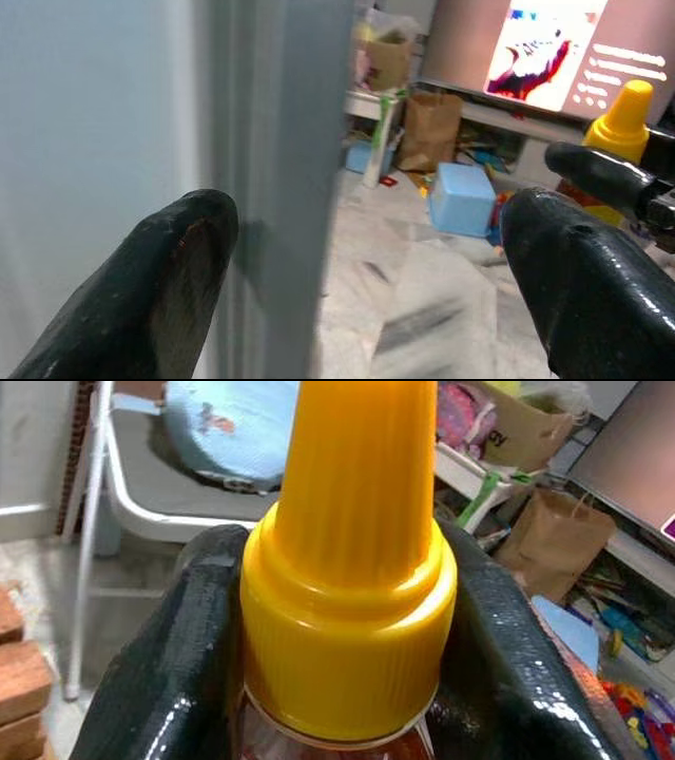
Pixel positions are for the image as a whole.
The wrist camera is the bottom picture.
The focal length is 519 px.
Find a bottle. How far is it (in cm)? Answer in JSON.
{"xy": [342, 532], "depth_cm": 6.0}
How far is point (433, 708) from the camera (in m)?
0.079
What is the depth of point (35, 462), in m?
1.098
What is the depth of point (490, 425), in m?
1.542
